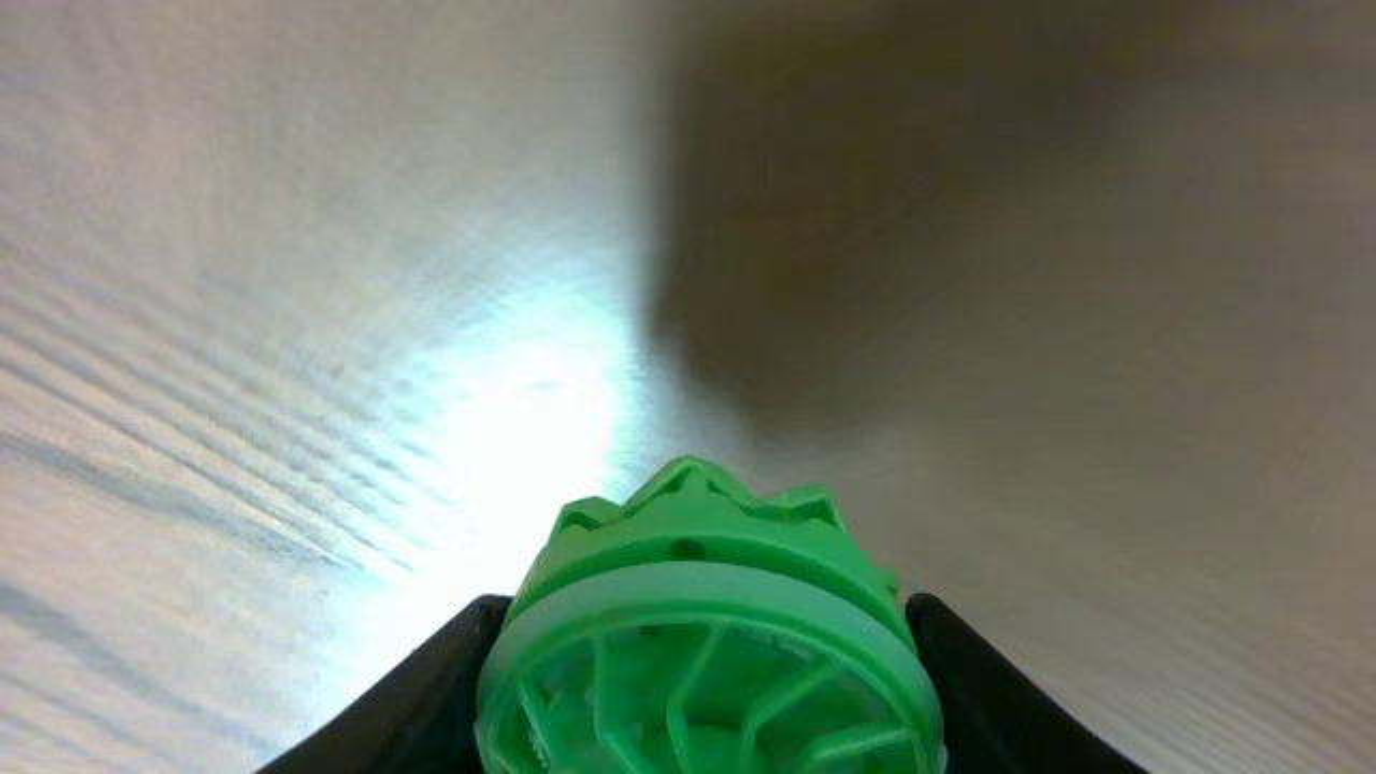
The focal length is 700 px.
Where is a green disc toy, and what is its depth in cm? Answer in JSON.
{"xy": [704, 654], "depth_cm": 6.8}
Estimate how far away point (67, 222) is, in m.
0.14
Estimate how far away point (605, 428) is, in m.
0.16
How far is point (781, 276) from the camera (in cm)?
14.7
